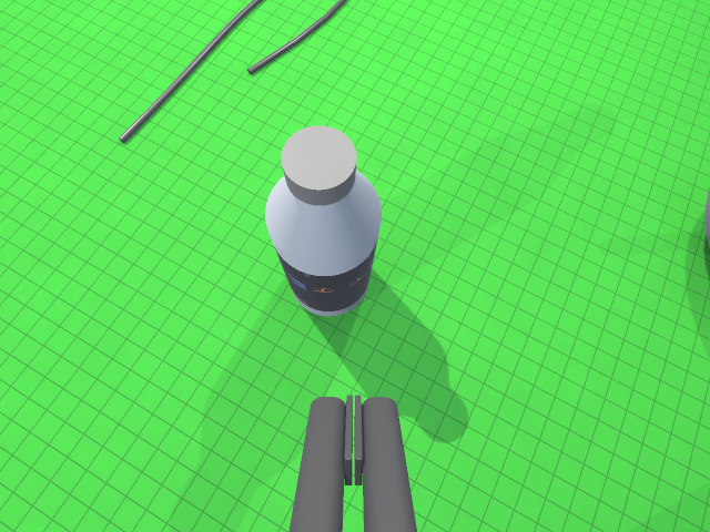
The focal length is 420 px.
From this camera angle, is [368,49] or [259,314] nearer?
[259,314]

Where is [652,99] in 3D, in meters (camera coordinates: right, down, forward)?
(0.270, -0.151, 0.379)

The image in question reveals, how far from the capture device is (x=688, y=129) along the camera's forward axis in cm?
36.9

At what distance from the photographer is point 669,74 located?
390 mm

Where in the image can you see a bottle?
(324, 221)

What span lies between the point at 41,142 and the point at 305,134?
30.0 cm

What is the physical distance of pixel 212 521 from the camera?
0.847 ft

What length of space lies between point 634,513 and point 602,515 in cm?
2.0

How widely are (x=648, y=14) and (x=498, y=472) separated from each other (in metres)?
0.454

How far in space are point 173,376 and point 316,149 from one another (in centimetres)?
20.2

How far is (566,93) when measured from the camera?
1.242ft

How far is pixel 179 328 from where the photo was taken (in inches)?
11.70

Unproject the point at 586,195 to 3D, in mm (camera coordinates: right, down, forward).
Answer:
(190, -58, 343)

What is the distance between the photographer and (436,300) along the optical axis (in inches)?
12.19

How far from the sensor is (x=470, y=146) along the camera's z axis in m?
0.356

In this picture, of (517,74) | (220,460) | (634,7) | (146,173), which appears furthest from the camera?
(634,7)

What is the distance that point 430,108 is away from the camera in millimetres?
369

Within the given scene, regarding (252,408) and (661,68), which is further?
(661,68)
